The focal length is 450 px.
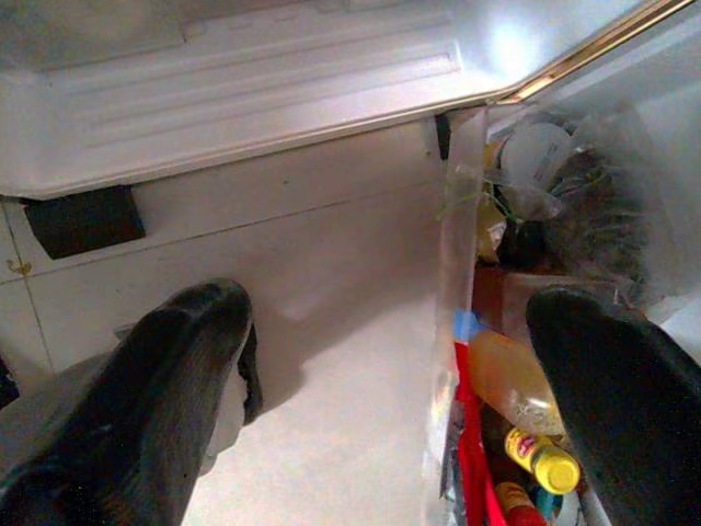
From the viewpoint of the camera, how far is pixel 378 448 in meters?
0.686

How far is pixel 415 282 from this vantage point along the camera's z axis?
0.667 m

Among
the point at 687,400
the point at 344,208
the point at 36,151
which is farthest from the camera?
the point at 344,208

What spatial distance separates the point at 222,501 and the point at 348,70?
0.619 metres

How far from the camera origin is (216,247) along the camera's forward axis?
611 millimetres

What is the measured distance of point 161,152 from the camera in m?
0.485

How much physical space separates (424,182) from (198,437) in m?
0.600

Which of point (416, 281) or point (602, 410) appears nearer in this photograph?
point (602, 410)

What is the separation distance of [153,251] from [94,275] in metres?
0.083

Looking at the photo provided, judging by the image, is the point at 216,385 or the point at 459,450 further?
the point at 459,450

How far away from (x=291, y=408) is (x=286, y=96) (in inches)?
17.07

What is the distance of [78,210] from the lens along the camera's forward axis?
1.752 feet

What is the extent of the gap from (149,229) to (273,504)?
0.445 metres

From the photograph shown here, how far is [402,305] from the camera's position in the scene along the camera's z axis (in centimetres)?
66.9

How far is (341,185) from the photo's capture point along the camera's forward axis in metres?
0.627

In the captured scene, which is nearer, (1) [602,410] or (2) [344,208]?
(1) [602,410]

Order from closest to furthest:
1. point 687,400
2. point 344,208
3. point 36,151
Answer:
point 687,400 → point 36,151 → point 344,208

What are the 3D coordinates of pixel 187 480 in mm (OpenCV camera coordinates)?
(-25, 34, 69)

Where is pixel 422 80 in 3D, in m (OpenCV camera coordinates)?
(0.087, -0.211, 0.510)

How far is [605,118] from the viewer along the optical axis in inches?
19.31

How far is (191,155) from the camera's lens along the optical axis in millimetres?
489

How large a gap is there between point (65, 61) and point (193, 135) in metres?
0.143

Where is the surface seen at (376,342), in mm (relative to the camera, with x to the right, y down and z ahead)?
(43, 121, 667)
